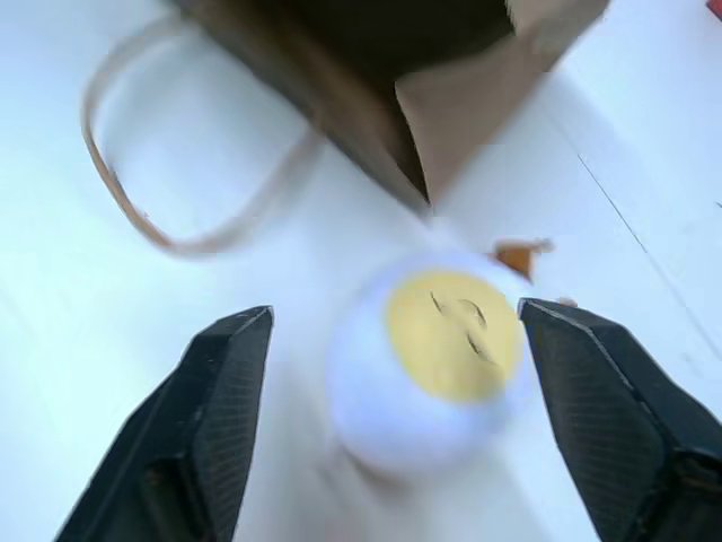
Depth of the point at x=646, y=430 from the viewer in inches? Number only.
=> 2.4
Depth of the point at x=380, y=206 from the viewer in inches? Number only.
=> 7.8
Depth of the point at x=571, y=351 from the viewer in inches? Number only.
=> 3.2
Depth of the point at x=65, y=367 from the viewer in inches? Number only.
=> 5.6
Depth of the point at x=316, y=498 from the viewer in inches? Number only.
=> 5.1
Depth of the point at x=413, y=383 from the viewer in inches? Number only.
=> 4.7
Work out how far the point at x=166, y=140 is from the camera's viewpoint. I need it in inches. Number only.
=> 7.1
